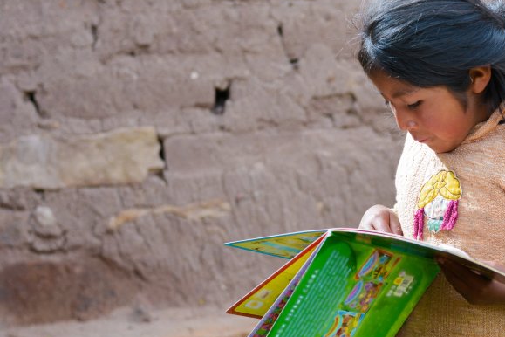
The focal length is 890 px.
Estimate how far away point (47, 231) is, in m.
3.204
